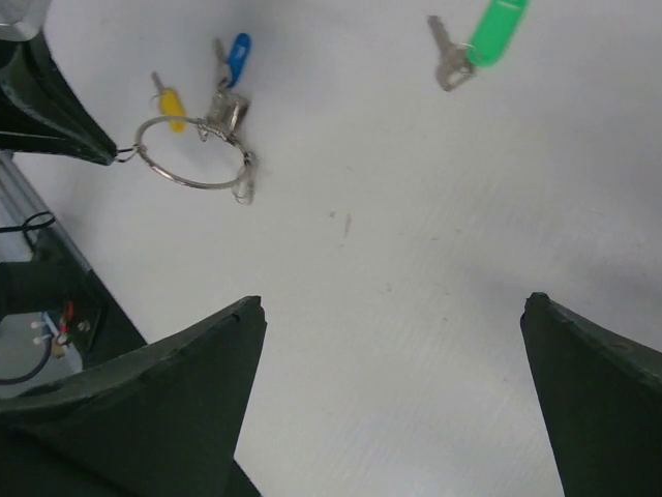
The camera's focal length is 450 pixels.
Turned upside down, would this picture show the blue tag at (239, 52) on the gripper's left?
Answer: no
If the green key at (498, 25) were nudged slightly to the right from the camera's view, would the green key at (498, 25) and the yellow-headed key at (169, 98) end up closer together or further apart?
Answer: further apart
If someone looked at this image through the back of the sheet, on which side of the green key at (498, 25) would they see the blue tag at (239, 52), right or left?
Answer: right
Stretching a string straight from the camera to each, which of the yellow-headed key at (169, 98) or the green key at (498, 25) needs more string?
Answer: the yellow-headed key
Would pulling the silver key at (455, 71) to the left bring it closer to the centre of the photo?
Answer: yes
